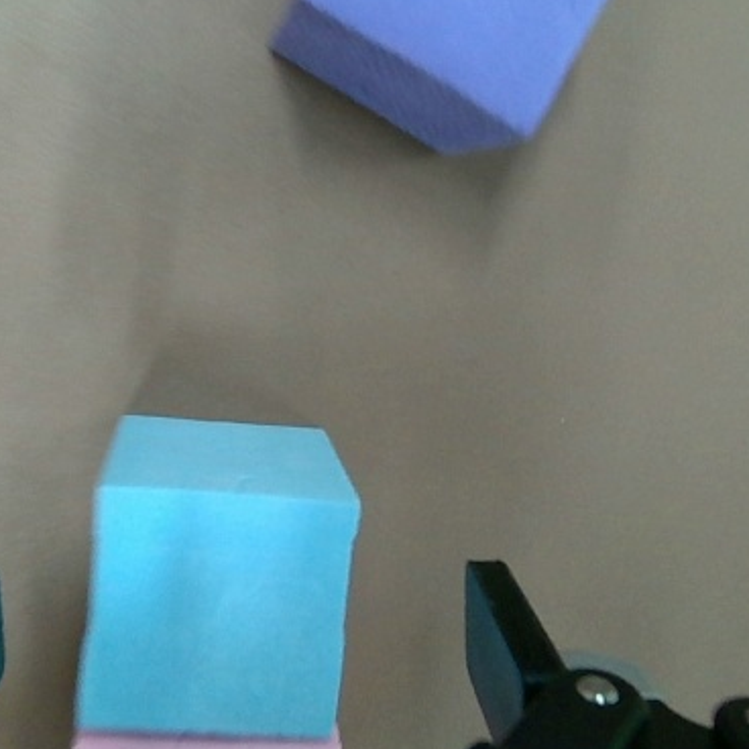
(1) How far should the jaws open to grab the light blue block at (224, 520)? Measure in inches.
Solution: About 2.2 inches
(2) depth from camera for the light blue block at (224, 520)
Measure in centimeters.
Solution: About 17.3 centimeters
